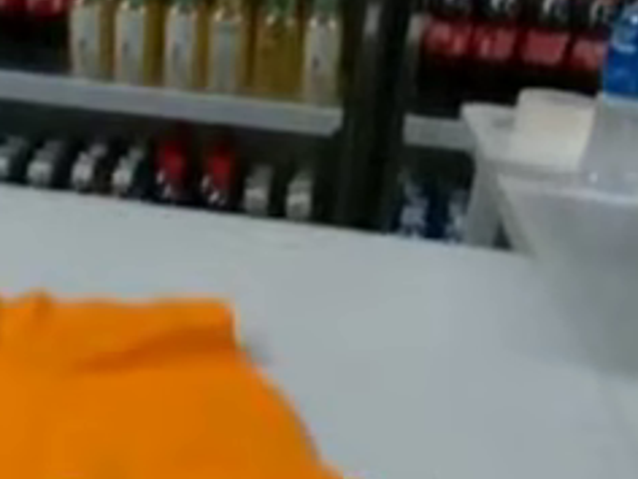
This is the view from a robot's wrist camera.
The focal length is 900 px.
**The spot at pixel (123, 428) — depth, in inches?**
approx. 16 in

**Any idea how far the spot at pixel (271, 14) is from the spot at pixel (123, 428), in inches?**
approx. 41 in

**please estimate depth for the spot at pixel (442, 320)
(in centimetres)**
approx. 58 cm

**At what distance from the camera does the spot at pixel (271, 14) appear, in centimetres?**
approx. 136 cm

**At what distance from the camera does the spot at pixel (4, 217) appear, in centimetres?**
approx. 64 cm

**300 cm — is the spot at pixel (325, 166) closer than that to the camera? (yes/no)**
yes

